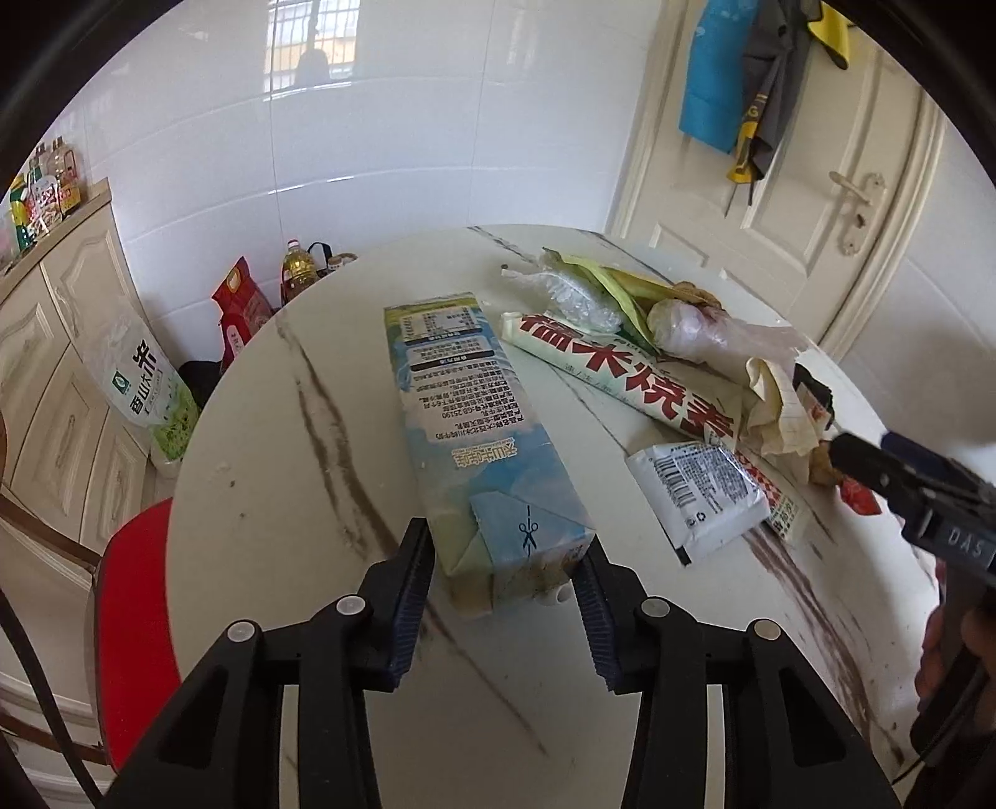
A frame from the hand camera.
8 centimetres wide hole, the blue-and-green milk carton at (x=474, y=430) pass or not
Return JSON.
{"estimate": true}

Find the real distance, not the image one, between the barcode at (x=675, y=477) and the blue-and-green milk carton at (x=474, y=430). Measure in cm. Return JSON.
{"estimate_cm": 11}

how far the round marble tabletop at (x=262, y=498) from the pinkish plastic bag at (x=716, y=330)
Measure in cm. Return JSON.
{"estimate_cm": 25}

